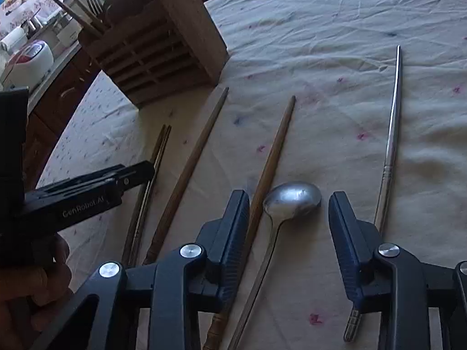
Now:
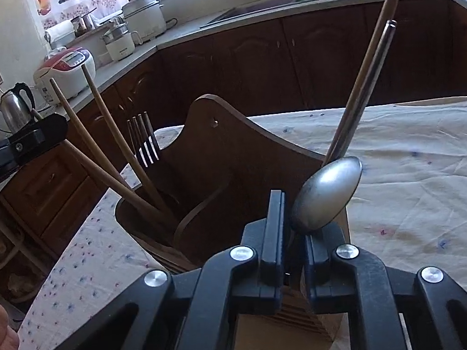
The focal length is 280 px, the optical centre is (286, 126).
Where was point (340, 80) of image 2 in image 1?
hidden
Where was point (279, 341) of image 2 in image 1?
[184, 99]
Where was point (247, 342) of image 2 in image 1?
[165, 110]
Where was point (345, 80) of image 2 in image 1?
hidden
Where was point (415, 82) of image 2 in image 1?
out of view
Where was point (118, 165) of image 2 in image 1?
hidden
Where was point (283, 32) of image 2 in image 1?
out of view
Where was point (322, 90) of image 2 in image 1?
hidden
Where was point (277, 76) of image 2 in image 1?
hidden
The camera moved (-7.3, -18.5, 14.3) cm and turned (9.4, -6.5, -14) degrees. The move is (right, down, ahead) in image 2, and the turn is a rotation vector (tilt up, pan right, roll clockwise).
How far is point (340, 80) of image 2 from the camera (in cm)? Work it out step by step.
In image 1: hidden, so can't triangulate
Estimated depth ~ 125.0 cm
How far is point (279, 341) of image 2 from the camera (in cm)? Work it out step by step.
In image 1: (184, 99)
Lens distortion: too large to triangulate
Estimated depth ~ 18.4 cm
